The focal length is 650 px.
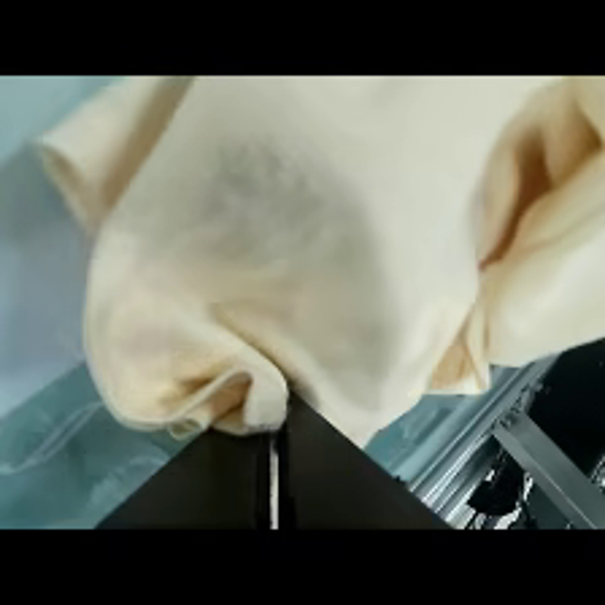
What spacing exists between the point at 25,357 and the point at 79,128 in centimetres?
5.5

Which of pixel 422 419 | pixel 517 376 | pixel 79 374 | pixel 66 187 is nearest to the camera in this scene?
pixel 66 187

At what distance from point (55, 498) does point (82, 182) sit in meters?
0.097

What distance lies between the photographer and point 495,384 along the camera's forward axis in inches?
20.27

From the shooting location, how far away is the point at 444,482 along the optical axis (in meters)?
0.542

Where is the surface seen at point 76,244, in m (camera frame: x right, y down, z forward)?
(-0.045, -0.015, 0.143)

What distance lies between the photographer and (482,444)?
550mm

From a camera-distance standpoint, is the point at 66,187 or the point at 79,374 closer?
the point at 66,187

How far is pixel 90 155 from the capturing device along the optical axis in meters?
0.129

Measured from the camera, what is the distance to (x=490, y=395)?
1.700 ft

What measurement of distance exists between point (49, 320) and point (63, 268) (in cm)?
1.3

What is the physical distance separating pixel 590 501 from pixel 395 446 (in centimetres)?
19.0

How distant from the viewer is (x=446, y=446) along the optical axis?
500 mm

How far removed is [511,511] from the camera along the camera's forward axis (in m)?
0.636

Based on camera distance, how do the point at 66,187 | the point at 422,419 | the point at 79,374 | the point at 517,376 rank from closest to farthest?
1. the point at 66,187
2. the point at 79,374
3. the point at 422,419
4. the point at 517,376

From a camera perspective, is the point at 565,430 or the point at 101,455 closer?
the point at 101,455

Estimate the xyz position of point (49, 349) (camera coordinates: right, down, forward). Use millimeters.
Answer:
(-55, 9, 153)

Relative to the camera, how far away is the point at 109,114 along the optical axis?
129mm

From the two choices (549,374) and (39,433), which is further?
(549,374)

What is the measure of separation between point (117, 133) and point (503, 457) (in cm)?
58.3

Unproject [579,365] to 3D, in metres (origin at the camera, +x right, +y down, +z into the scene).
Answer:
(0.258, 0.046, 0.563)

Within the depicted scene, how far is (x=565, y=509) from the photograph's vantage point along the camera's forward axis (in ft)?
1.599
